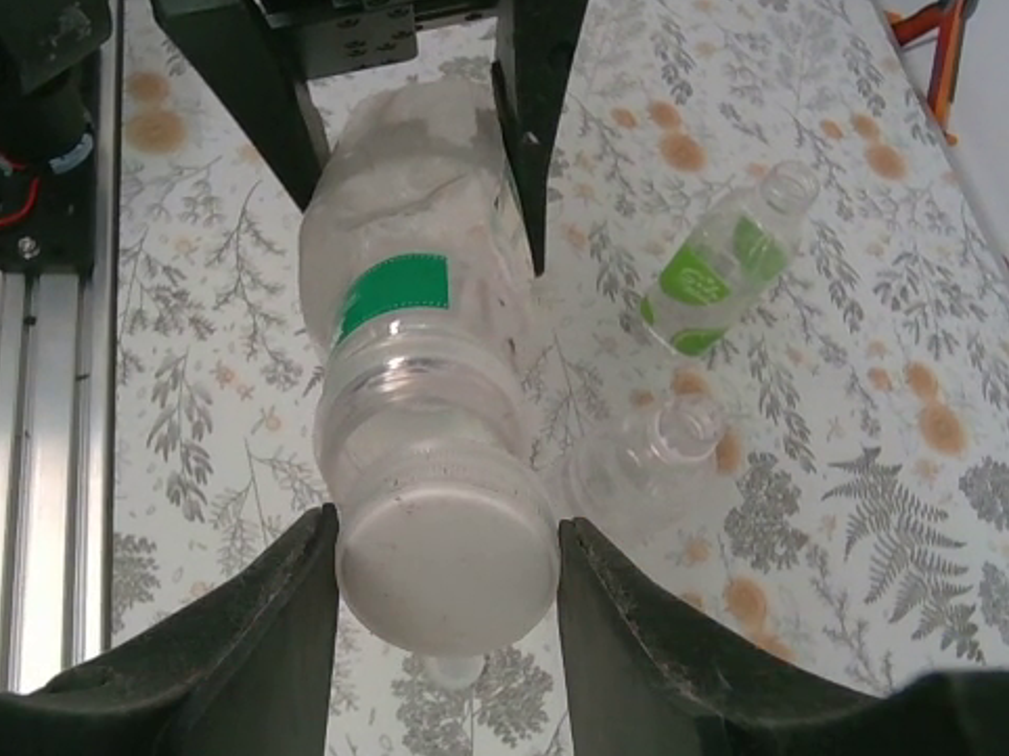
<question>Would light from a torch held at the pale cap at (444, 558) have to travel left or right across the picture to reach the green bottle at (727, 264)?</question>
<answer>right</answer>
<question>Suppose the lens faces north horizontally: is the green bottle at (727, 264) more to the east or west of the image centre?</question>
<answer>east</answer>
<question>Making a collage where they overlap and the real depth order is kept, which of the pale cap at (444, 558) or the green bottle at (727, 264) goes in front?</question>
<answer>the pale cap</answer>
